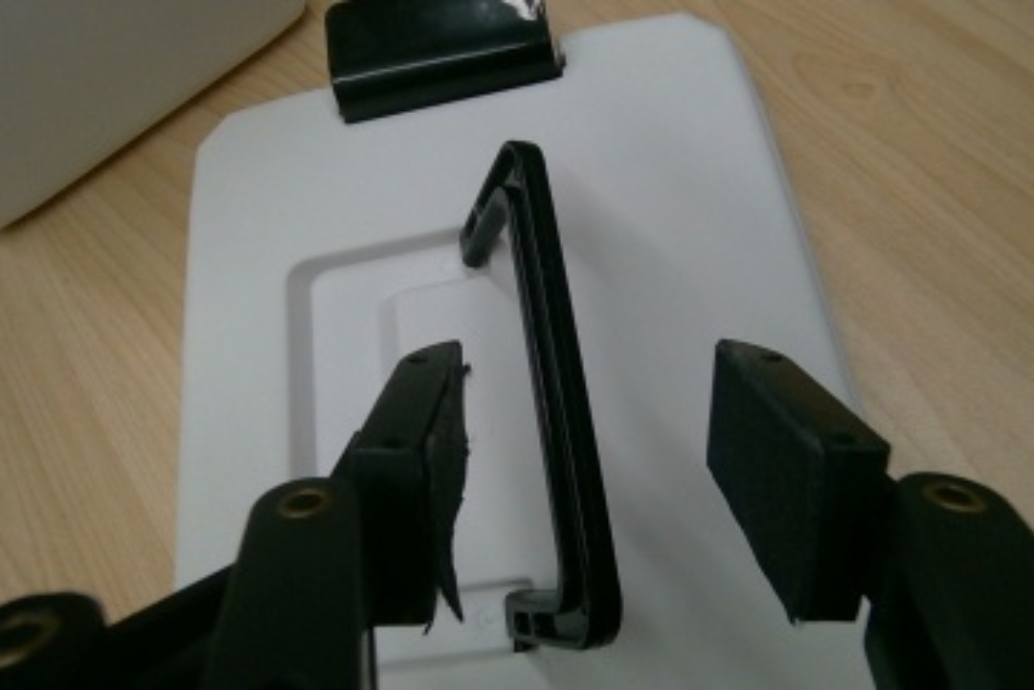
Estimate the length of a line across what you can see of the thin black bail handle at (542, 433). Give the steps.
Actual size: about 10.6 cm
Edges: (507, 142), (568, 647)
Size in pixels = sqrt((568 - 507)^2 + (647 - 142)^2) = 509 px
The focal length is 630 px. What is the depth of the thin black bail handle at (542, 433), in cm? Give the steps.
Distance = focal length * actual size / size in pixels = 630 * 10.6 / 509 = 13.1 cm
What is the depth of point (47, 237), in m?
0.230
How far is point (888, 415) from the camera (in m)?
0.170
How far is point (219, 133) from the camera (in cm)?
20.3
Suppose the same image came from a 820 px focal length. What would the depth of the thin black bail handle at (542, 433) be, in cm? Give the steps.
Distance = focal length * actual size / size in pixels = 820 * 10.6 / 509 = 17.1 cm
